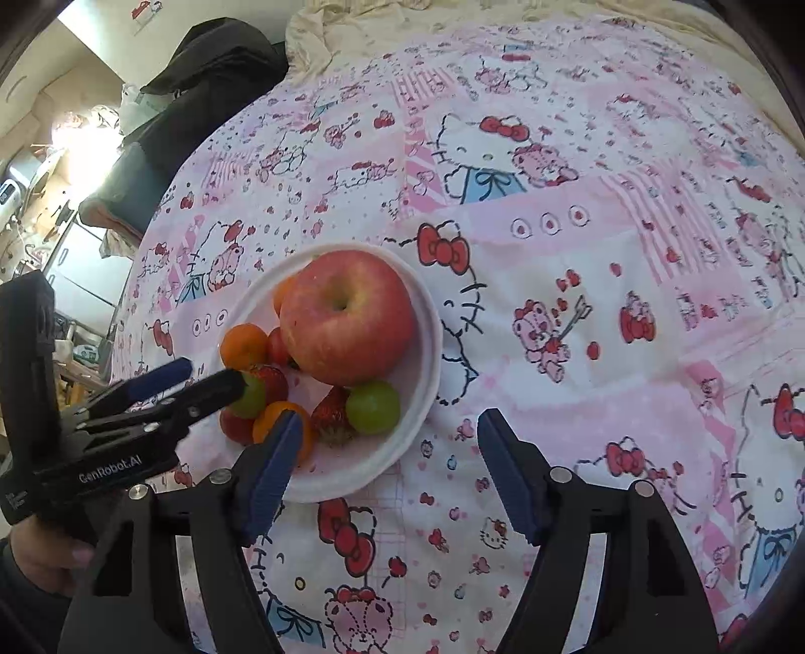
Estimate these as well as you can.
Looking at the picture, what's the actual width of the green fruit at x=373, y=405? It's about 0.032 m across.
Compared to 0.05 m, is the red apple at x=347, y=323 wider? Yes or no? yes
How far back from the lens is the red apple at x=347, y=323? 0.161 m.
Is the white plate at x=331, y=473 or the cloth at x=622, y=303 the nearer one? The cloth is the nearer one.
What's the distance from my viewpoint to the green fruit at x=373, y=405? 0.175 m or so.
